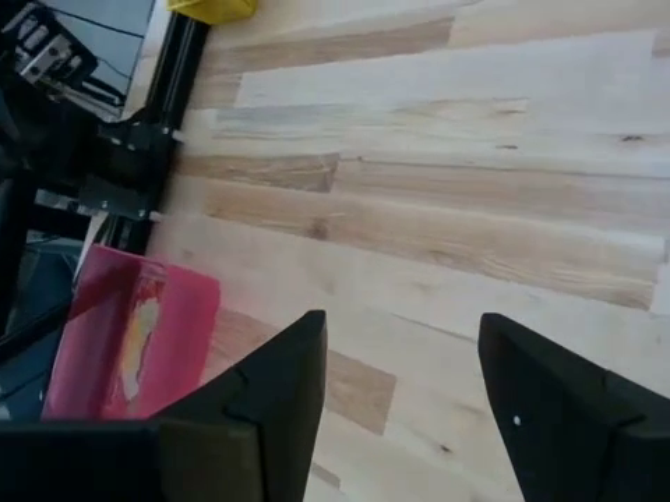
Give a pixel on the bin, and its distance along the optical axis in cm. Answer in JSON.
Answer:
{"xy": [189, 301], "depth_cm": 45.8}

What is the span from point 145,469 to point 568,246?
293 mm

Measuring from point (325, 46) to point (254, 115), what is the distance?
0.111 metres

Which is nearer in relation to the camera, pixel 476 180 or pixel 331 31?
pixel 476 180

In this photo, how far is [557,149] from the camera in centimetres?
29.5

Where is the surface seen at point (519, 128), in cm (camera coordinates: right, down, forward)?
(13.2, -8.7, 31.6)

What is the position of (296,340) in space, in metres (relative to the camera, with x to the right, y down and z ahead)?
(-0.007, 0.017, 0.088)

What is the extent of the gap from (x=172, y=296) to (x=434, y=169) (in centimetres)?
27.2

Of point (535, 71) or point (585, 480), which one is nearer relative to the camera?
point (585, 480)

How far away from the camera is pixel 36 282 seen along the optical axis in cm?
145.8

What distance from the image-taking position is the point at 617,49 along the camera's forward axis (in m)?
0.283

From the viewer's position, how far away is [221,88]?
569 millimetres

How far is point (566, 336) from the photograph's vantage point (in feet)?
0.885

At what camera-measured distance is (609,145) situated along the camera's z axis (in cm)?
27.6

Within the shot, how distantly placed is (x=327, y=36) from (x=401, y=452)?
39.4cm

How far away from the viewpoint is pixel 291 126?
1.548ft

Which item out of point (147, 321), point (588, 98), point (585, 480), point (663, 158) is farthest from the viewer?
point (147, 321)

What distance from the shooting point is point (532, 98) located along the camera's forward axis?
1.030ft
